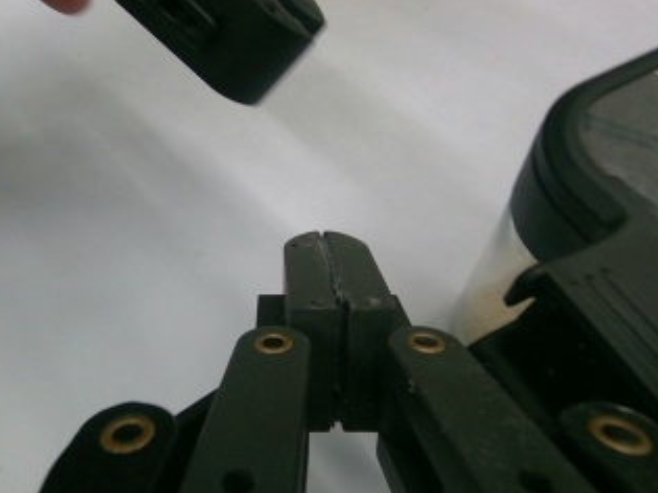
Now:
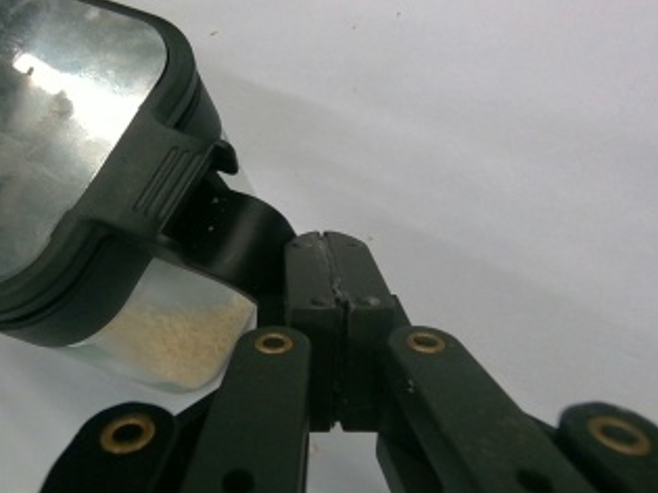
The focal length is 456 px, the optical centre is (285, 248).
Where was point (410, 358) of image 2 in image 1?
on the gripper
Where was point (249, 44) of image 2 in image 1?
out of view
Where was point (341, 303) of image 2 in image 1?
on the gripper
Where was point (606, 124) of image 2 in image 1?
out of view
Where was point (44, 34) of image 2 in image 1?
moved
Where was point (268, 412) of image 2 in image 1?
on the gripper
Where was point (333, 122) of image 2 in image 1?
out of view
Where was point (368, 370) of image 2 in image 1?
on the gripper
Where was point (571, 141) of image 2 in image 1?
out of view
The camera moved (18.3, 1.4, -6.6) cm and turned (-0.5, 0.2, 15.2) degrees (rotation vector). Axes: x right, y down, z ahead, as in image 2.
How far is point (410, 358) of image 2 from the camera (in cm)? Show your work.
Same point in image 1: it moves with the camera, so can't triangulate
Depth ~ 6.8 cm
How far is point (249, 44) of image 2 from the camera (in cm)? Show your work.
Same point in image 1: out of view, so can't triangulate
Depth ~ 23.2 cm
